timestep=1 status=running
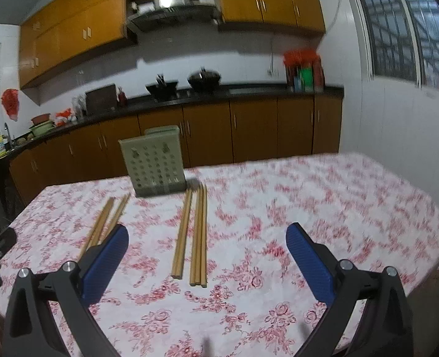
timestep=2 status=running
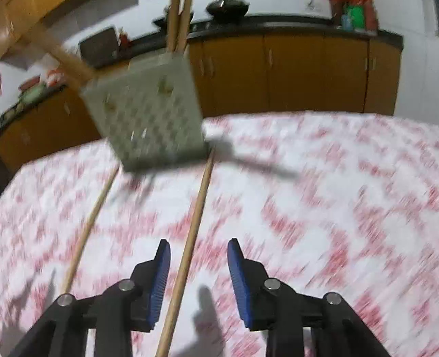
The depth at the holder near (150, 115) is 0.23 m.
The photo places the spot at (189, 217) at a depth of 0.22 m.
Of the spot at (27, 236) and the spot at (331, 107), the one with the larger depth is the spot at (331, 107).
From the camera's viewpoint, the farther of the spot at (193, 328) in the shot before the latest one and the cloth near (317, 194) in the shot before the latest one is the cloth near (317, 194) in the shot before the latest one.
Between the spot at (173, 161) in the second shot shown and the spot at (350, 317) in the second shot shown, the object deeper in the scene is the spot at (173, 161) in the second shot shown.
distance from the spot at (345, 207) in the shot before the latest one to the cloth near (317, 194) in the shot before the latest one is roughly 0.08 m
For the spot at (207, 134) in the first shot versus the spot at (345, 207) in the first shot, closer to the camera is the spot at (345, 207) in the first shot.
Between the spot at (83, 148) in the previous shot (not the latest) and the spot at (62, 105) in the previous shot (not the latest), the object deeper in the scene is the spot at (62, 105) in the previous shot (not the latest).
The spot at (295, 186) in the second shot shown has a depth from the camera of 0.23 m.
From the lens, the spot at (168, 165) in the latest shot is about 0.29 m away.
